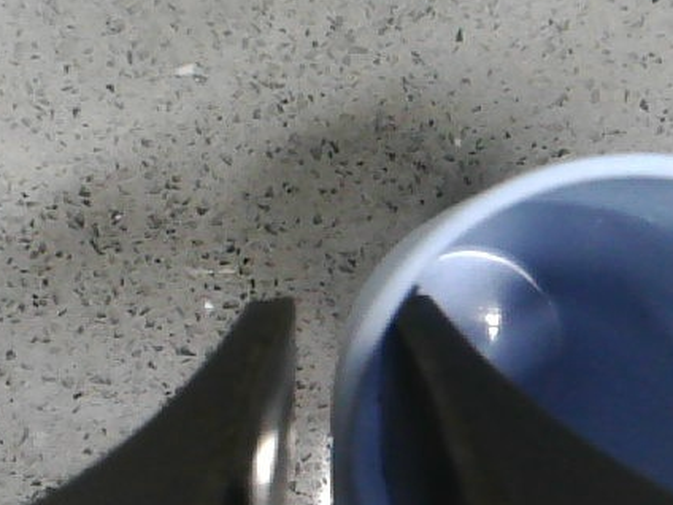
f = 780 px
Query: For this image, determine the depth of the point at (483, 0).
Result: 8.1 inches
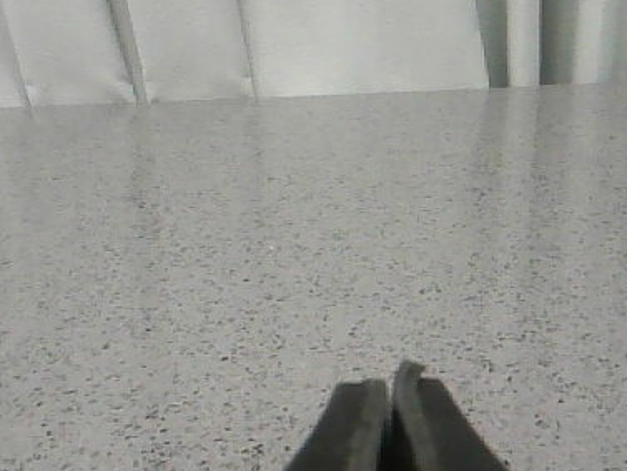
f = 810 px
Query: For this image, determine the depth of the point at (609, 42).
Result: 26.5 inches
